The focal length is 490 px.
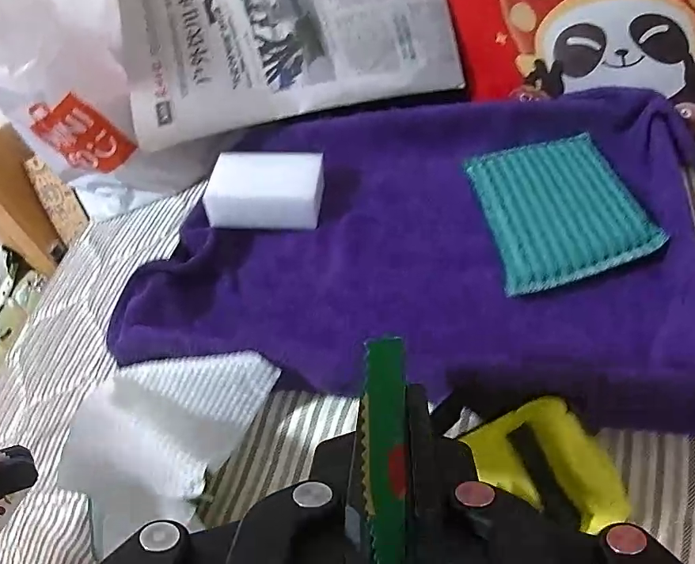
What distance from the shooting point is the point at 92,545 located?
0.815 ft

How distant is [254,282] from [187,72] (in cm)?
18.9

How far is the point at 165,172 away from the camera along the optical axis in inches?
17.44

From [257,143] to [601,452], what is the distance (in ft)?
1.147

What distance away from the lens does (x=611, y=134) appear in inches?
11.28

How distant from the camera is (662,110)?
0.250 m

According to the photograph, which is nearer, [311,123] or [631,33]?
[631,33]

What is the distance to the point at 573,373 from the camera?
18.3 cm

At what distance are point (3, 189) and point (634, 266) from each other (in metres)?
1.003

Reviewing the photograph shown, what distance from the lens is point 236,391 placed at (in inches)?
9.71

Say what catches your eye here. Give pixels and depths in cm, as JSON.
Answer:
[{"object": "flat green sachet", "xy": [382, 446], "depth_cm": 7.9}, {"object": "purple towel", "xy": [382, 242], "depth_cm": 31.6}, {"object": "white sponge block", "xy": [267, 190], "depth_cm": 33.4}]

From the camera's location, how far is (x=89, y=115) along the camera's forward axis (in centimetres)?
36.4

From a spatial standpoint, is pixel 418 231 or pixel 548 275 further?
pixel 418 231

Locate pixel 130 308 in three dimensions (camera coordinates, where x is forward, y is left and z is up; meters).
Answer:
(0.314, 0.151, -0.018)

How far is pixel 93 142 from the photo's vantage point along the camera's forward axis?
15.31 inches

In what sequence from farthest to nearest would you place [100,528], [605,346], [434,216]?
[434,216] > [100,528] > [605,346]

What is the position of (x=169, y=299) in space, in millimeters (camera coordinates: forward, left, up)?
(324, 124, -12)

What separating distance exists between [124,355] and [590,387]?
0.286 meters
